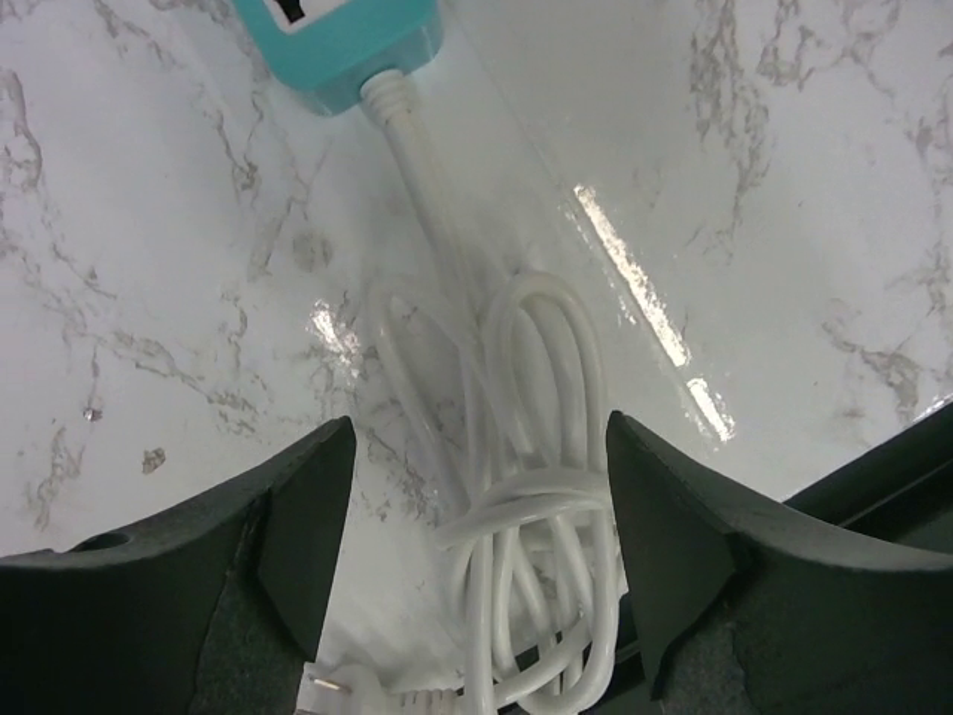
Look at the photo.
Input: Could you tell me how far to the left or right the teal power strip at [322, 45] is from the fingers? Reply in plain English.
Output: 41 mm left, roughly.
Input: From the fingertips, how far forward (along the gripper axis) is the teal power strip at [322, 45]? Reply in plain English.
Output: Roughly 78 mm ahead of the tips.
